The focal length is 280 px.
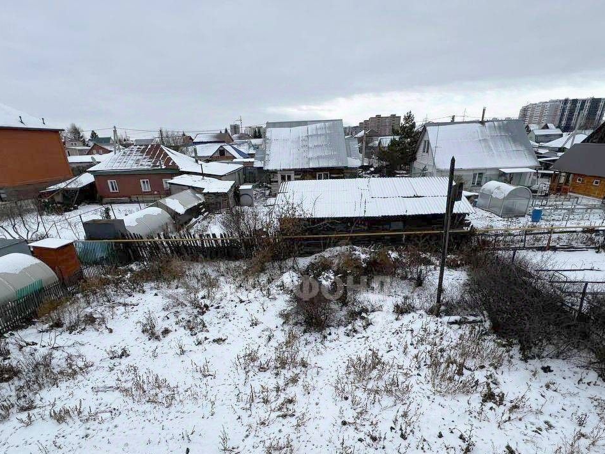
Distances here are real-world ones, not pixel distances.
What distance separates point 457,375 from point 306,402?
2.95 m

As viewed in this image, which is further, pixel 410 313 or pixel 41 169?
pixel 41 169

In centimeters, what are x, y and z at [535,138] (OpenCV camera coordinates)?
(4340, -1653, 5271)

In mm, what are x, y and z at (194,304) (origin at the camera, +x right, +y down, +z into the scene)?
(-2955, 2104, 7766)

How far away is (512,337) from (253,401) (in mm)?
5602

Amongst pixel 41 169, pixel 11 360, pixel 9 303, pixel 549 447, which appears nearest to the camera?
pixel 549 447

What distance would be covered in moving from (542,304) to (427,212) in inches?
250

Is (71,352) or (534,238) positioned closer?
(71,352)

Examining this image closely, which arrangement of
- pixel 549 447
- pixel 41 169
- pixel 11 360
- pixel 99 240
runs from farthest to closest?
pixel 41 169, pixel 99 240, pixel 11 360, pixel 549 447

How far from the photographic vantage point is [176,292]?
8520mm

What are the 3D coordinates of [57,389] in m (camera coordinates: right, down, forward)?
(-4.59, 3.04, 5.33)

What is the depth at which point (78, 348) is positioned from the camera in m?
6.41

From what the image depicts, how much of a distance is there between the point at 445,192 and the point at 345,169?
13578 mm

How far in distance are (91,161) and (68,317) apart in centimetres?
3951

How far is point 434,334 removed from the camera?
6.48 metres

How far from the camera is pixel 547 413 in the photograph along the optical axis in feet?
15.5

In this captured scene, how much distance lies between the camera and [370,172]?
32.5m

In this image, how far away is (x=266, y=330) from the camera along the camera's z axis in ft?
22.6

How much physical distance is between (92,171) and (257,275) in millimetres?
22024

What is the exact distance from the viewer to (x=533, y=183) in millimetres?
23074

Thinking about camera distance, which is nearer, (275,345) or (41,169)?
(275,345)

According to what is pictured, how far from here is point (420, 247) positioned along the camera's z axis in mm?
11413

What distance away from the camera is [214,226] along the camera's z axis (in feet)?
52.1
